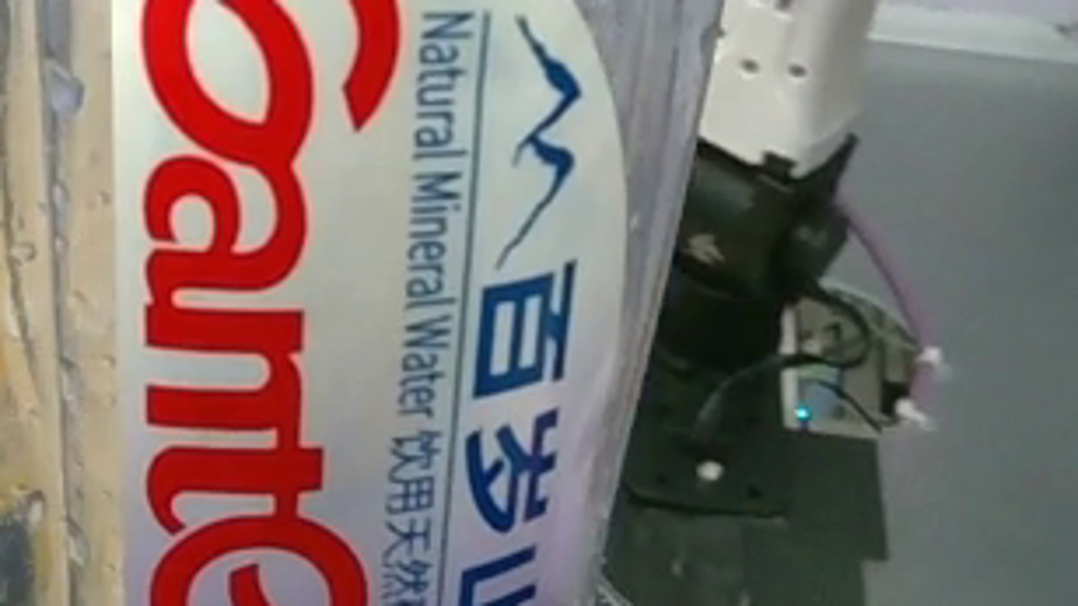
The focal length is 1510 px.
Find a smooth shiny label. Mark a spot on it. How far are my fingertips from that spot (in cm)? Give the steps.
Where the fingertips would meet: pixel (266, 558), depth ≈ 14.8 cm
Smooth shiny label: pixel (369, 134), depth ≈ 7.1 cm
Ahead = object depth - fingertip depth = 7.1 - 14.8 = -7.7 cm
Right of the fingertips ≈ 0.9 cm
Down from the fingertips ≈ -3.3 cm
Distance = sqrt(ahead^2 + right^2 + down^2) = sqrt((-7.7)^2 + 0.9^2 + (-3.3)^2) = 8.4 cm
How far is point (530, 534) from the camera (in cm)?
8.6
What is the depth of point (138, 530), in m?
0.082
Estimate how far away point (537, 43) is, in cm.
7.1
